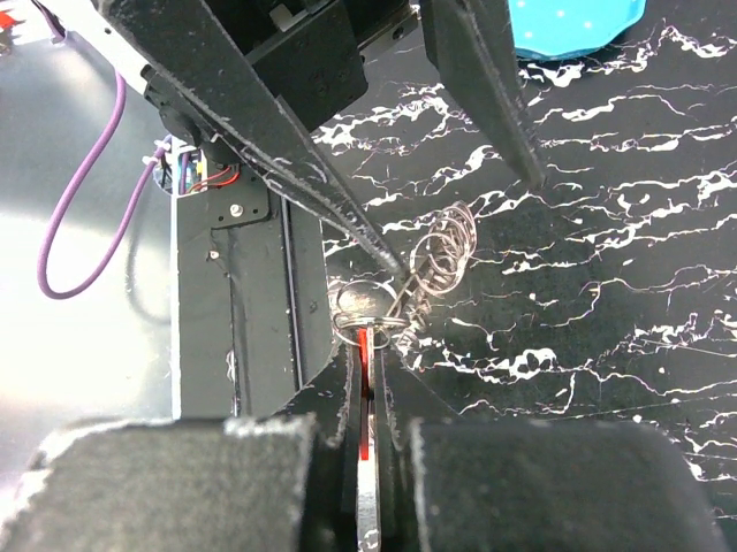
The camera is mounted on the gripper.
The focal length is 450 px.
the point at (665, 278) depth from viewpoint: 41.5 centimeters
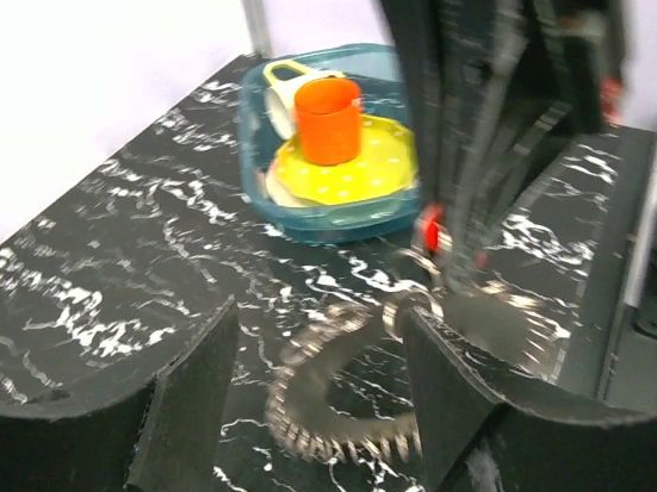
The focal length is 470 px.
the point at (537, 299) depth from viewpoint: 49.3 centimeters
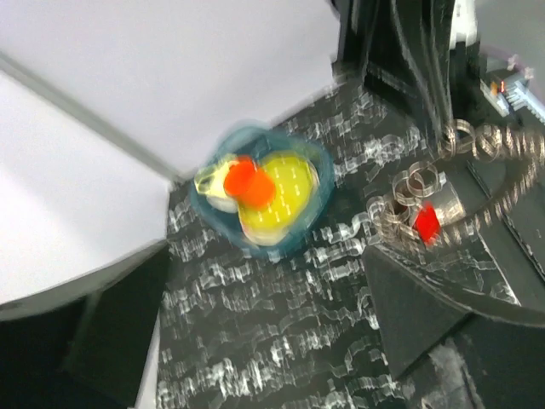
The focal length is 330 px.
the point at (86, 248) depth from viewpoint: 71.9 centimeters
